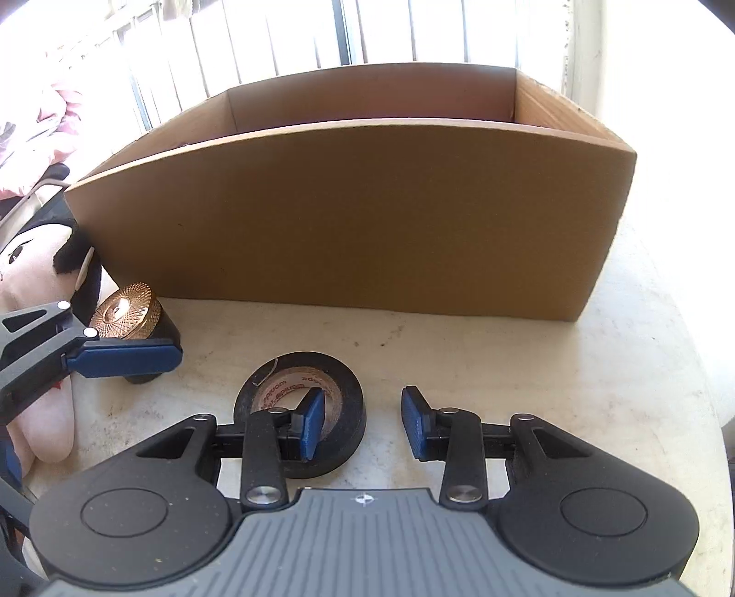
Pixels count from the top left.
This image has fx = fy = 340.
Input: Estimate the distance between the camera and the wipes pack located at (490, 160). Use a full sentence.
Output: I don't see any wipes pack in this image.
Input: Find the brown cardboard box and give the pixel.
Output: (349, 220)
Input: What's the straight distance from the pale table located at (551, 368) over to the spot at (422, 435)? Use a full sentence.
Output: The distance separating the pale table located at (551, 368) and the spot at (422, 435) is roughly 0.106 meters.
